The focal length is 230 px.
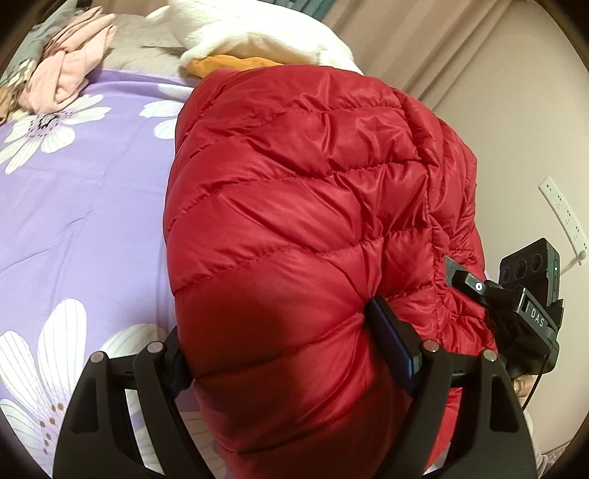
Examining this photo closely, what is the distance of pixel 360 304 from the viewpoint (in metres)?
0.090

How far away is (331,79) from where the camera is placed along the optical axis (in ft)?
0.309

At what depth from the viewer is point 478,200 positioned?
0.891 metres

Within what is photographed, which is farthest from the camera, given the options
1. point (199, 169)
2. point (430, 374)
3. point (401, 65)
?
point (401, 65)

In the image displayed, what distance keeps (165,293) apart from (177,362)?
11.4 cm

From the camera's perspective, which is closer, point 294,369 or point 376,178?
point 294,369

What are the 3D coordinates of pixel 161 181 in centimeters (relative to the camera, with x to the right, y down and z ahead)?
(-15.3, -7.0, 22.2)

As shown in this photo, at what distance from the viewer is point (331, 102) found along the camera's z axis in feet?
0.304

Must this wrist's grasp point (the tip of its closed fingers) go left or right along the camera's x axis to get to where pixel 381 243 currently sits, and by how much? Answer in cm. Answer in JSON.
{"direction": "right", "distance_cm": 3.7}

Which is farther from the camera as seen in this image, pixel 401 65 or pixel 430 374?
pixel 401 65

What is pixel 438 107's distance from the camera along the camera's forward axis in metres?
1.119

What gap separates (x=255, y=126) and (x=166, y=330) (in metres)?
0.155

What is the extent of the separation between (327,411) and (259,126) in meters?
0.116

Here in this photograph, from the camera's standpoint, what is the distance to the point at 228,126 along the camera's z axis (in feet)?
0.291

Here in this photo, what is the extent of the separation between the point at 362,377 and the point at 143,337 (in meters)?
0.154

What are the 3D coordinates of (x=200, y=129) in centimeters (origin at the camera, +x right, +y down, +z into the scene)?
(-4.5, -5.3, 9.2)

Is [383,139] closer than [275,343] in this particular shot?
No

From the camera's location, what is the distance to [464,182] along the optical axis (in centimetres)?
11.3

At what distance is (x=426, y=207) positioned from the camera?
93mm

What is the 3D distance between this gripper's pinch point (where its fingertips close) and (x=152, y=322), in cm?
11.5

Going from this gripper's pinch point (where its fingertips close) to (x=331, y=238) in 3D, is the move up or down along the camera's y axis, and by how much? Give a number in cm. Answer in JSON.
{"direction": "up", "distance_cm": 3.6}

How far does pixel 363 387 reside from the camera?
7.5 cm

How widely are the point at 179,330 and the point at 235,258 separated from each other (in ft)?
0.133

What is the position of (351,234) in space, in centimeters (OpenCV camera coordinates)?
(2.1, -0.3, 8.7)

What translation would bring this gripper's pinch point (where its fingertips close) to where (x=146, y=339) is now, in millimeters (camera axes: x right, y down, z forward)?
(-112, 39, 3)

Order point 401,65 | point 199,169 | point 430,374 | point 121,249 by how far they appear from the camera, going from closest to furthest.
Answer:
point 430,374, point 199,169, point 121,249, point 401,65

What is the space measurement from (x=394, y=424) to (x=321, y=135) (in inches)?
4.79
